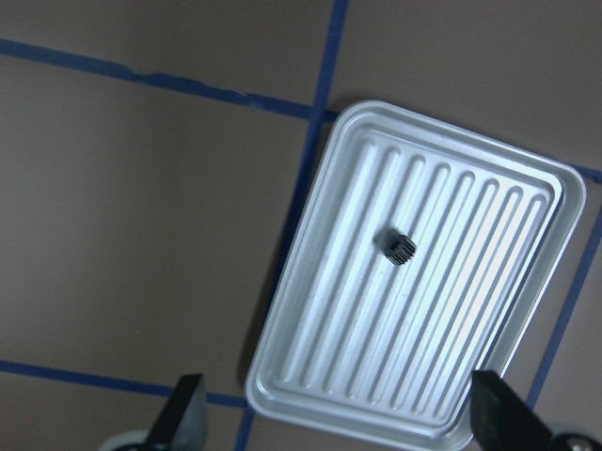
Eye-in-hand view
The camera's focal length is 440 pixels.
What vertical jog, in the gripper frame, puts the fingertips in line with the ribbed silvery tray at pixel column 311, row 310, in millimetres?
down 29 millimetres
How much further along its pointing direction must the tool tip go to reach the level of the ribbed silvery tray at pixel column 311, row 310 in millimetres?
~180 millimetres
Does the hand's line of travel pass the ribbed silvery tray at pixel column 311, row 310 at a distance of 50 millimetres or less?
yes
